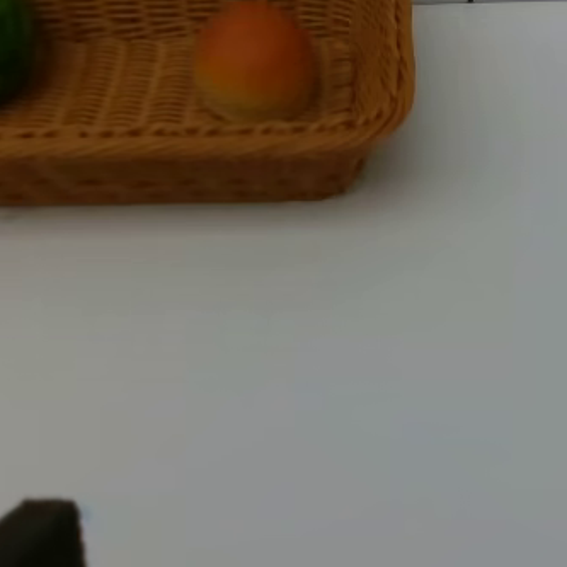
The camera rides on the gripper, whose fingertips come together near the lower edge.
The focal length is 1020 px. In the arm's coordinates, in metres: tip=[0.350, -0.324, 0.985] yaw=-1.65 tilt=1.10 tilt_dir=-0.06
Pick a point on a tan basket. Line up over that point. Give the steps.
Tan basket: at (116, 164)
Spot straight below the gripper: below the picture
Offset right in the picture ≈ -0.152 m
Offset up in the picture ≈ 0.319 m
Picture right, in the arm's axes = (cos(yaw), sin(yaw)) = (cos(-1.65), sin(-1.65)) = (-0.079, -0.997)
Picture up, in the arm's axes = (-sin(yaw), cos(yaw)) = (0.997, -0.079)
Move = offset right × picture right + offset up × picture up = -0.152 × (-0.079, -0.997) + 0.319 × (0.997, -0.079) = (0.330, 0.126) m
New position = tip + move = (0.350, -0.324) + (0.330, 0.126) = (0.680, -0.198) m
Distance to move = √(0.330² + 0.126²) = 0.353 m
Lined up already (within 0.02 m)? 0.353 ≥ 0.02, so no
